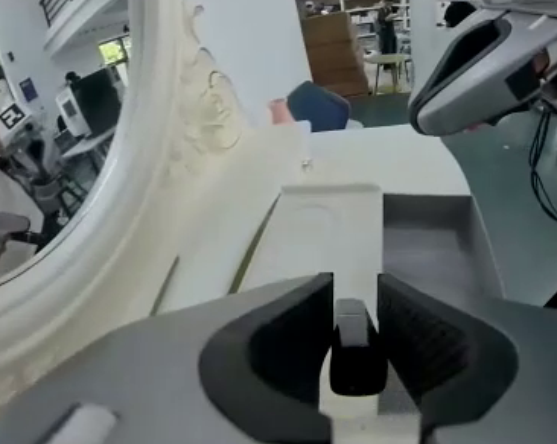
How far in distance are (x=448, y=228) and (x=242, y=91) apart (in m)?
0.452

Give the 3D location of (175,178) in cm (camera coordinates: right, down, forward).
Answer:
(-14.2, -5.4, 31.9)

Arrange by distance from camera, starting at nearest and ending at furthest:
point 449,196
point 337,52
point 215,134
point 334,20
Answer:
point 449,196 → point 215,134 → point 334,20 → point 337,52

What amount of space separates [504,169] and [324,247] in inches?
72.38

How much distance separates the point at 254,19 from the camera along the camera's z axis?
44.7cm

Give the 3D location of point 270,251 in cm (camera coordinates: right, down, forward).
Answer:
(-1.0, 3.4, 27.2)

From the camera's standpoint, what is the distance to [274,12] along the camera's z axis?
546mm

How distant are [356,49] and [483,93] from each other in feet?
9.555

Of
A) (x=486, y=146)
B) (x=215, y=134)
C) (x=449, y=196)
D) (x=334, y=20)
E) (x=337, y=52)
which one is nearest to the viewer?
(x=449, y=196)

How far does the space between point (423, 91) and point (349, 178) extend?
0.318 metres

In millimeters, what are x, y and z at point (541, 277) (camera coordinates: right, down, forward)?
(1255, 387, 702)

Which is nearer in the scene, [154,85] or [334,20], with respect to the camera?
[154,85]

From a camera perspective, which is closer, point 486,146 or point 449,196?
point 449,196

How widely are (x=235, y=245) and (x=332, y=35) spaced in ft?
8.956

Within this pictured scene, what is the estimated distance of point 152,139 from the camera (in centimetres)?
27.1

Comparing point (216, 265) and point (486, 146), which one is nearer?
point (216, 265)

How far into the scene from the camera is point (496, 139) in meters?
1.326

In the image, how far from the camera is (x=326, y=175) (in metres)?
0.449

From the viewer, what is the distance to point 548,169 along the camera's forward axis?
92.9 centimetres

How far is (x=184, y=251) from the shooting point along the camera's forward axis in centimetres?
29.6

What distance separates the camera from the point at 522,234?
85.5 cm

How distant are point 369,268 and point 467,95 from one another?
178mm

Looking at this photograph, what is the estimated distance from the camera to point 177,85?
11.27 inches
